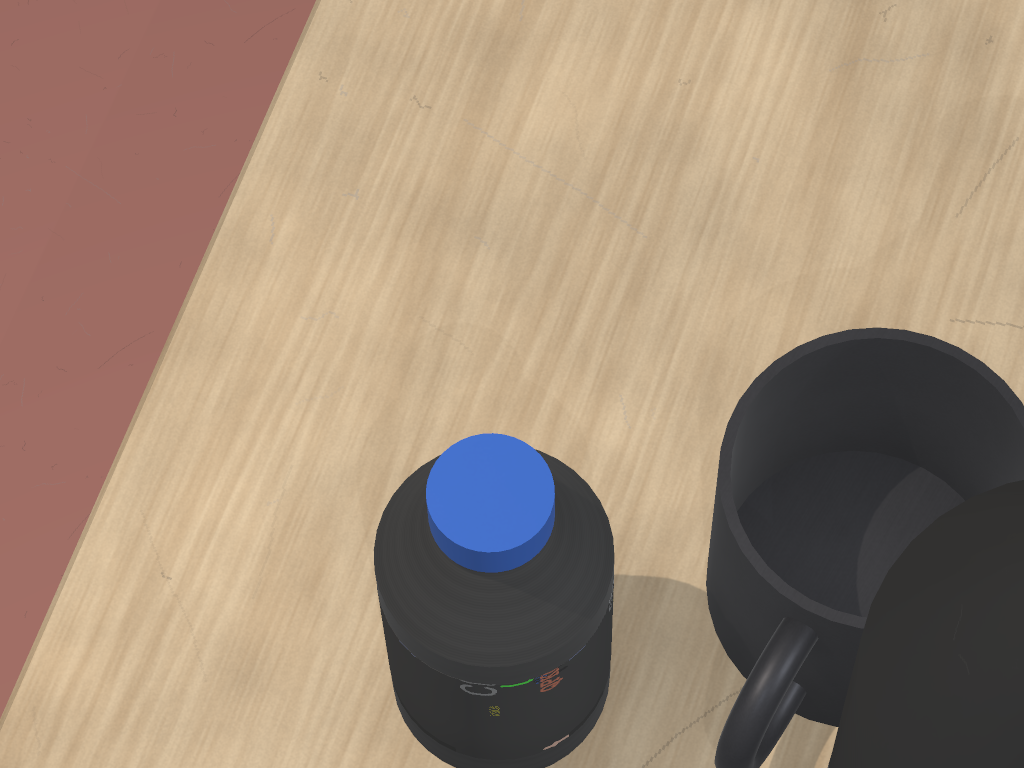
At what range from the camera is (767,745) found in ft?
2.600

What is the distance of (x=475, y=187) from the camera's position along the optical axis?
890 mm

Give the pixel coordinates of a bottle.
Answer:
(497, 604)

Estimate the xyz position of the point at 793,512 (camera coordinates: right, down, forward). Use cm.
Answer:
(7.7, 3.5, 84.2)

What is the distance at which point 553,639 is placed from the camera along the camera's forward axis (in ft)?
2.415

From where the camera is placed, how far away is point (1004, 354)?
0.865 m

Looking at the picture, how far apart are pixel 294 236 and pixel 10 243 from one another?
0.825 m

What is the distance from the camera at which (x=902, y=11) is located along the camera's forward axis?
2.994 feet

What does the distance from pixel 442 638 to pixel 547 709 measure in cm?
5.1

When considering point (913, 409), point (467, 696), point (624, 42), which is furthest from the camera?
point (624, 42)

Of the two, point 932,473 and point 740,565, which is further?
point 932,473

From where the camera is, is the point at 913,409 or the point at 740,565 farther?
the point at 913,409

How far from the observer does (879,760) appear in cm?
57.3

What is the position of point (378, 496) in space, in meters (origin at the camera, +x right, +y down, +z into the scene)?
(-0.037, 0.031, 0.850)

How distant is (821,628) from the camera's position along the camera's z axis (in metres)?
0.759

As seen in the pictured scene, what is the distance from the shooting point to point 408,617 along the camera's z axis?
73.8cm

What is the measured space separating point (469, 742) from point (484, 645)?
6.7cm

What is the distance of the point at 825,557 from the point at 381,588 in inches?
5.86
